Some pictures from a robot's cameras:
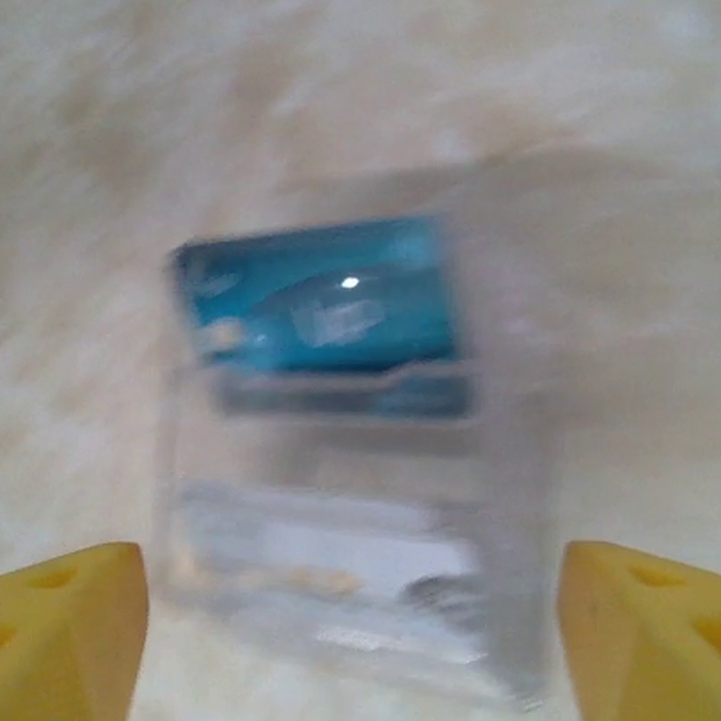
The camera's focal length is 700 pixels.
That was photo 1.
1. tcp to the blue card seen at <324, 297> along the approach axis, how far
10.7 centimetres from the fingertips.
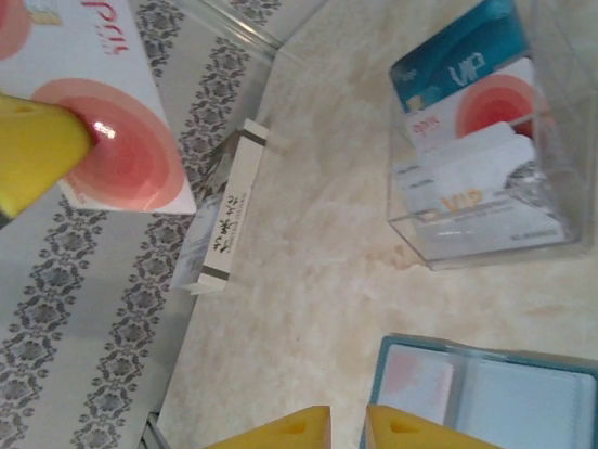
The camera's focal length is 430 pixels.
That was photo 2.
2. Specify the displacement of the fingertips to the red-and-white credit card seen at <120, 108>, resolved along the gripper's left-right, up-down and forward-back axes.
To get to the red-and-white credit card seen at <120, 108>: 7.5 centimetres to the left, 5.8 centimetres up and 8.0 centimetres forward.
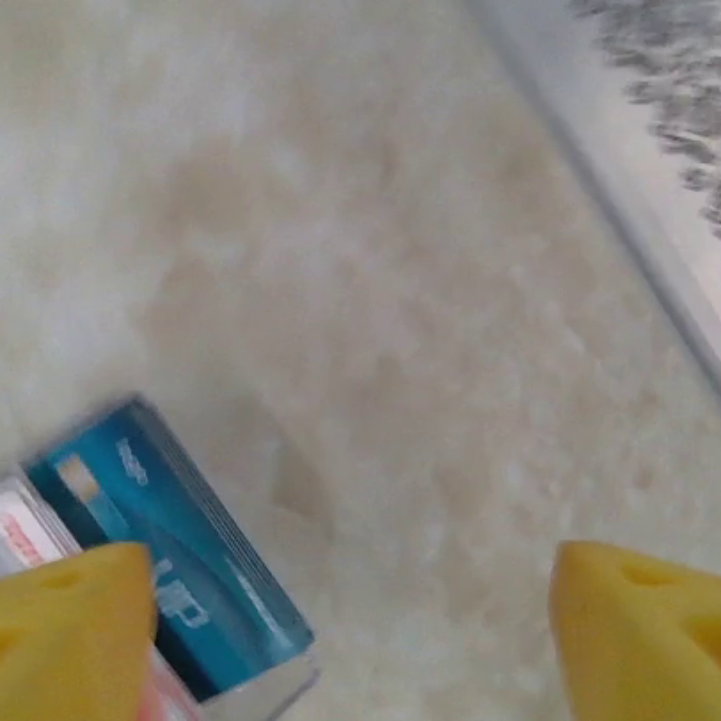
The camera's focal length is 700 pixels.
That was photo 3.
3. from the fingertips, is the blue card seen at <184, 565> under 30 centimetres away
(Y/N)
Y
